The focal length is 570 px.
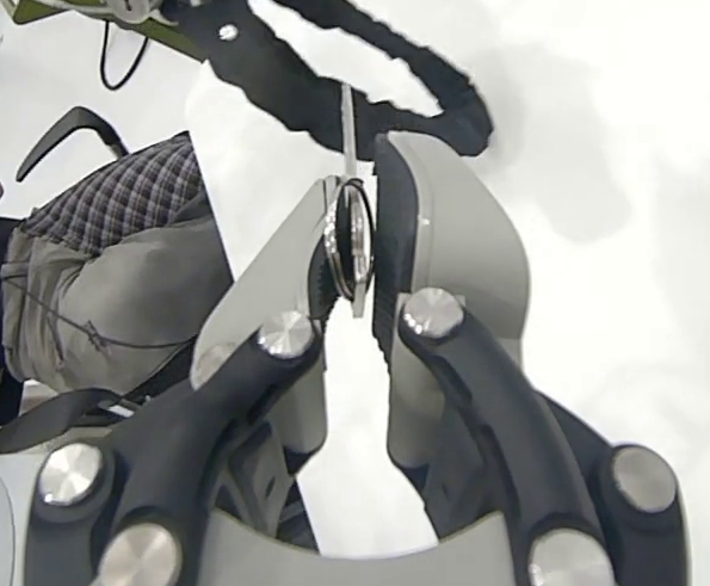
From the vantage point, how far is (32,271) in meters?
0.953

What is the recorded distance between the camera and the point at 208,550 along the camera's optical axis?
7.0cm

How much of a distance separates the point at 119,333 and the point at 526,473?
884 mm

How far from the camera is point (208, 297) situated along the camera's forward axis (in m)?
0.831

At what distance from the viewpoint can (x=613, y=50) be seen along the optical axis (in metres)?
0.346

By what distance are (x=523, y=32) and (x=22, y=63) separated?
400.6cm

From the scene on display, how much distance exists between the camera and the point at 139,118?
2.187 m

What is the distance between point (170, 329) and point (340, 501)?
1.594 feet

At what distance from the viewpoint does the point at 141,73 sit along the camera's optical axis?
2275 millimetres

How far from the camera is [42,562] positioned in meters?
0.071

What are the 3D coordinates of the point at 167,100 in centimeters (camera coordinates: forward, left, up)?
(206.9, 71.6, 71.4)

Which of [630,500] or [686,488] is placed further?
[686,488]

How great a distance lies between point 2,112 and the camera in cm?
348.0

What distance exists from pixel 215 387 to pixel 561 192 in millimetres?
328

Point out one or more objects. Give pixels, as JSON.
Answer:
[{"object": "key", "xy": [352, 214]}]

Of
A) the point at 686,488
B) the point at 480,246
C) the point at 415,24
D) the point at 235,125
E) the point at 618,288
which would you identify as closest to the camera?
the point at 480,246

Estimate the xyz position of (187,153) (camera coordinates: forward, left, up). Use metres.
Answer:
(0.871, 0.264, 0.215)

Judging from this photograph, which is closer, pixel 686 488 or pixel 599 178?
pixel 686 488
